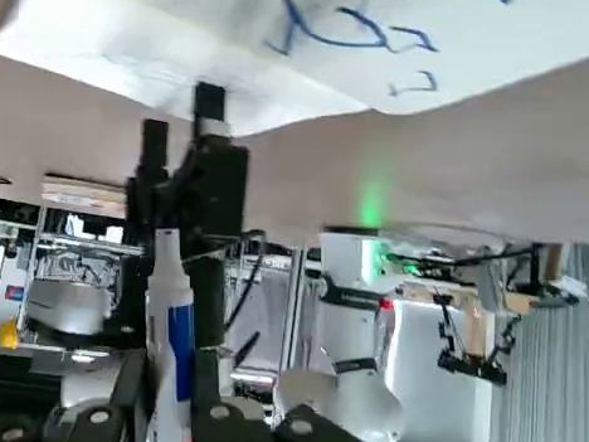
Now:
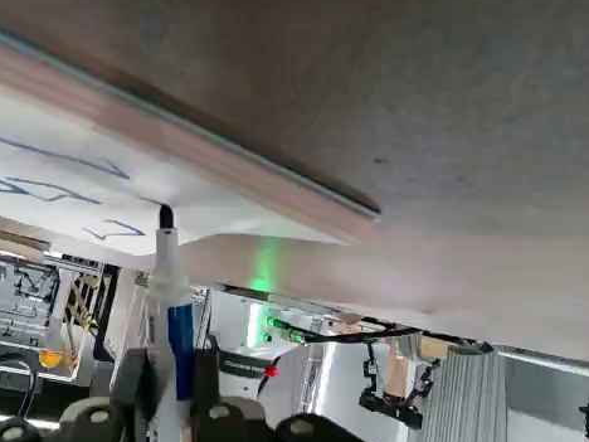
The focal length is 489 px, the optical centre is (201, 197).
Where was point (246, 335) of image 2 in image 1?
[360, 270]
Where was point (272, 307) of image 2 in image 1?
[382, 242]
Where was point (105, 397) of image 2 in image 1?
on the gripper
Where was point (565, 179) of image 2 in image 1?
out of view
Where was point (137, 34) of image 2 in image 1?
out of view
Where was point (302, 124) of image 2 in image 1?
out of view
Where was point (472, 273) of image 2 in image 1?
out of view
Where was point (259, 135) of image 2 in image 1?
out of view
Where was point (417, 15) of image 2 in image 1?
out of view
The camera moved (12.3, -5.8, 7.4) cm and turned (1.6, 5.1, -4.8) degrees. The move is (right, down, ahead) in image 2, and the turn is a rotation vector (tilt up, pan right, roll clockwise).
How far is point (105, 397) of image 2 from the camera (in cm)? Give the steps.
Match in image 1: it moves with the camera, so can't triangulate
Estimated depth ≈ 11.8 cm
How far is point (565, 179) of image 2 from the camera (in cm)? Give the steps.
Match in image 1: out of view, so can't triangulate
Estimated depth ≈ 8.0 cm
